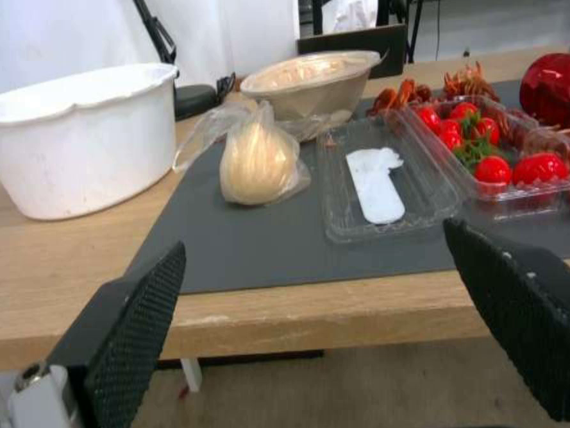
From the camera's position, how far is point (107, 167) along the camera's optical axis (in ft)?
1.10

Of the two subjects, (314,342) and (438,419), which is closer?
(314,342)

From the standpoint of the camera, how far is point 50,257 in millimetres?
294

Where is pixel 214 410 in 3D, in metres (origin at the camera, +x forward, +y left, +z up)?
(1.021, 0.231, -0.486)

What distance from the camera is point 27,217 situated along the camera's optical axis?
35.6 cm

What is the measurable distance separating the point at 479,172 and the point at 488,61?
546 mm

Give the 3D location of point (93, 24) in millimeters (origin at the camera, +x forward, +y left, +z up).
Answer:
(748, 462, 343)

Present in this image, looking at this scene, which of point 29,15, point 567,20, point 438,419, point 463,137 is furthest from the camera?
point 567,20

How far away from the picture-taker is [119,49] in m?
0.77

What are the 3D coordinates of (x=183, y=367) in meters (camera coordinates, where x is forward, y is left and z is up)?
(1.072, 0.348, -0.397)

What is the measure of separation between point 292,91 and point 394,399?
0.89 meters

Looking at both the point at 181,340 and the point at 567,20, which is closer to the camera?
the point at 181,340

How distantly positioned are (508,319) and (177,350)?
19.4 centimetres

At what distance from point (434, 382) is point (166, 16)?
111.7cm

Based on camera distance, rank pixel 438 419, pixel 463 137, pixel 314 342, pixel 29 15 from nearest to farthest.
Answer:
pixel 314 342, pixel 463 137, pixel 29 15, pixel 438 419

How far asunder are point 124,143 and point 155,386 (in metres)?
1.00

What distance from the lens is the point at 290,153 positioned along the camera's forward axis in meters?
0.31

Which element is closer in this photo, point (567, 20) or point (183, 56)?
point (183, 56)

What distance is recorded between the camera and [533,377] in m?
0.08

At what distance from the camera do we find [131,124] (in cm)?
33.6

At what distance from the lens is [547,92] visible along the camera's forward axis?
356 mm

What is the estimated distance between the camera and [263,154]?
29.9 cm

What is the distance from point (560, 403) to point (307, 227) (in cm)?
20.6
